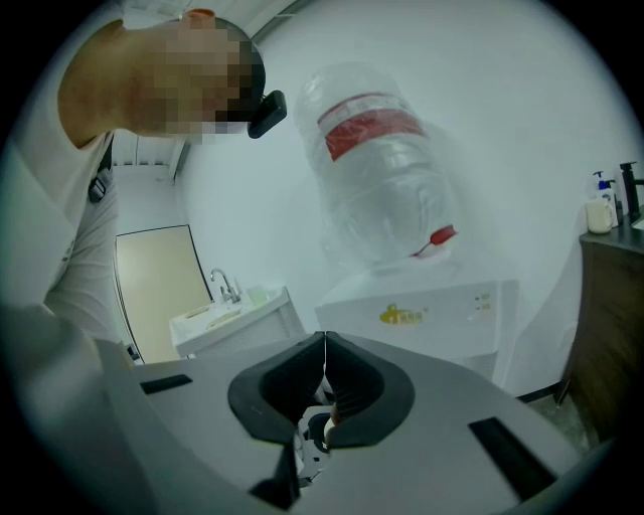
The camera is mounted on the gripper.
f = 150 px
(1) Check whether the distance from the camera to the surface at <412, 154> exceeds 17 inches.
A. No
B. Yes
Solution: A
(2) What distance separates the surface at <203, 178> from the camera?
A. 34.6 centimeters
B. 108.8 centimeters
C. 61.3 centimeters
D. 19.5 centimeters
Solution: B
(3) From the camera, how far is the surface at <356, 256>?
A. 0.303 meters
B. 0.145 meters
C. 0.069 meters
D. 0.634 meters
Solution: A
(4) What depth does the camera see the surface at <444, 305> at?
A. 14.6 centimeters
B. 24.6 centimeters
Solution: A
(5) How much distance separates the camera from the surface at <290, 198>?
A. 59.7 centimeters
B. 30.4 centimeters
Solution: A
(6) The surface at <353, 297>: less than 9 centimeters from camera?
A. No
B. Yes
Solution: A
